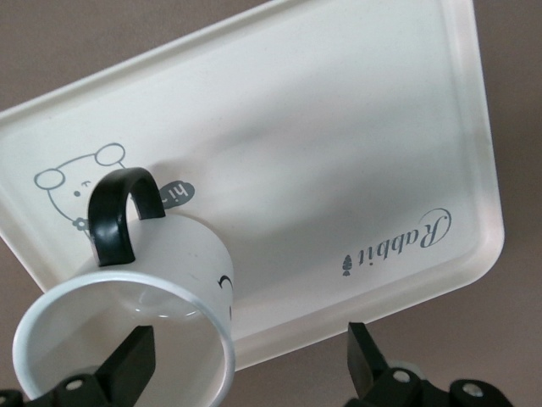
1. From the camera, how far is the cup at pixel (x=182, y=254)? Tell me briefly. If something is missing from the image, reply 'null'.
164 millimetres, roughly.
